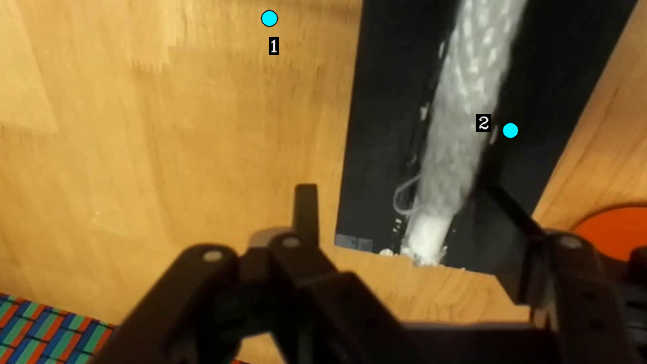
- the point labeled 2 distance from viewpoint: 150 mm
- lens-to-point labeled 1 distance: 211 mm
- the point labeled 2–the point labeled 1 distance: 114 mm
